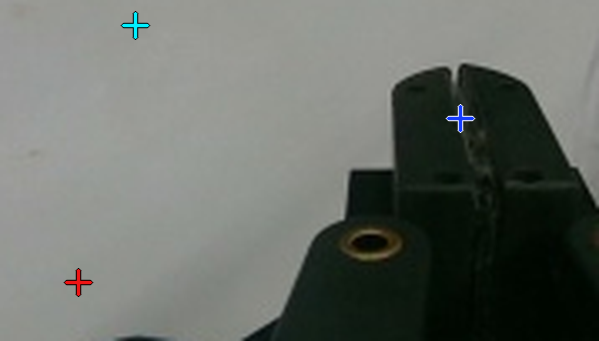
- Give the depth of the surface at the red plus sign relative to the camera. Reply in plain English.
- It's 23.1 cm away.
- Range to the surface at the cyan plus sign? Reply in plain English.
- Maybe 30.2 cm.
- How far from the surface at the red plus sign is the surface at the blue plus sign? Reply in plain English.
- roughly 16.2 cm
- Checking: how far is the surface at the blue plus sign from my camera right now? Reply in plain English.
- Approximately 10.0 cm.
